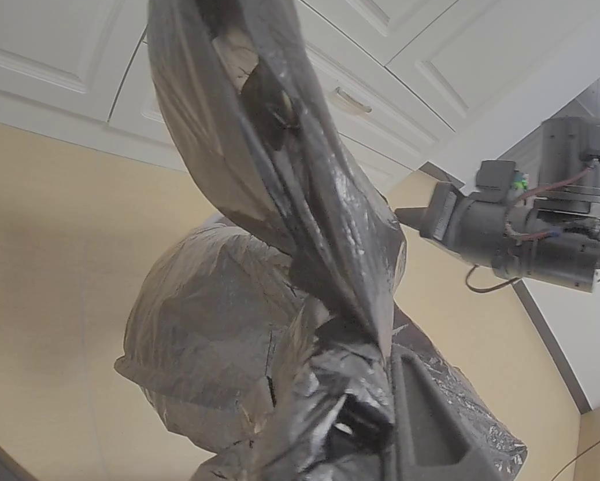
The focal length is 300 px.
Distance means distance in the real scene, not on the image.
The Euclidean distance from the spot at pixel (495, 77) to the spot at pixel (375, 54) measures 372 mm.
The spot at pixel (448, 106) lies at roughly 651 mm from the camera.
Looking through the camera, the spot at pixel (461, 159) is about 1896 mm away.
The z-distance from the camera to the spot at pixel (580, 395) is 1388 mm.
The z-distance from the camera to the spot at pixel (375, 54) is 488 mm.
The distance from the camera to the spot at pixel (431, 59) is 514 mm.
